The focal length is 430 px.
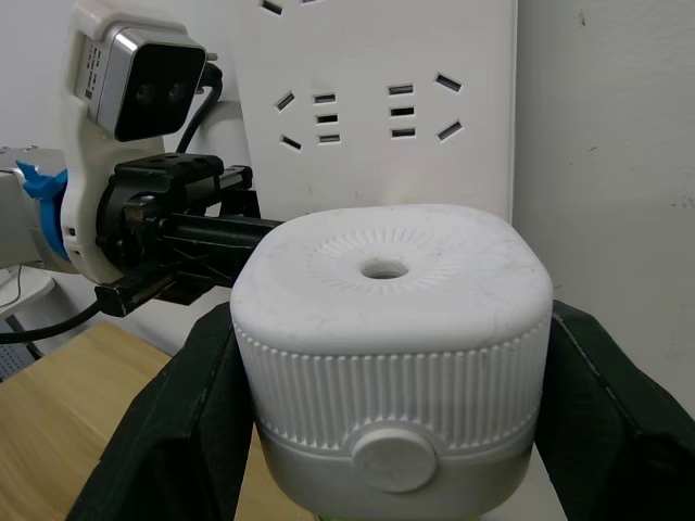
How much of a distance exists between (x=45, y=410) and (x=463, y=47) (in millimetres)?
520

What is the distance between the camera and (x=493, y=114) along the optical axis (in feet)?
0.367

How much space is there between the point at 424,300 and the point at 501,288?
0.043 feet

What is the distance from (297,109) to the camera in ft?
0.412

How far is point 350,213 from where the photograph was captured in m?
0.104

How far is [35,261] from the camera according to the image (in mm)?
205

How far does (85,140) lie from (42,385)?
43.3 cm

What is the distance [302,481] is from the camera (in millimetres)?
75

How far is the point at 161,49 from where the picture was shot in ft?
0.499

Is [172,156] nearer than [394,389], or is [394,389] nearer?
[394,389]

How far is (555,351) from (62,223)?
0.591 feet

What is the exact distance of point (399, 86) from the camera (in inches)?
4.53

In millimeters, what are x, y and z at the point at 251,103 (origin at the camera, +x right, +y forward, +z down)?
(-29, 130, -49)

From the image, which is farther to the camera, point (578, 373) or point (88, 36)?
point (88, 36)

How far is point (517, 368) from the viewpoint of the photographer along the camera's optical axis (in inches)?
2.57

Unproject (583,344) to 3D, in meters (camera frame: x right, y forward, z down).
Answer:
(0.040, 0.070, 0.014)

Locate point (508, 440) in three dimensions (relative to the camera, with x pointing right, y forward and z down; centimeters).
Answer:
(2.7, 7.0, 3.0)

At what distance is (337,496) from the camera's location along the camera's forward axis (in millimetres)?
74

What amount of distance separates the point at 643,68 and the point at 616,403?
5.63 inches

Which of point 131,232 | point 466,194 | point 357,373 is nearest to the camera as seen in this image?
point 357,373

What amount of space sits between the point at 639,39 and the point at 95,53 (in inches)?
7.52

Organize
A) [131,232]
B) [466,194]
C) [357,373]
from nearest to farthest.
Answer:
[357,373]
[466,194]
[131,232]

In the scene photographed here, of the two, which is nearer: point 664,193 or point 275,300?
point 275,300
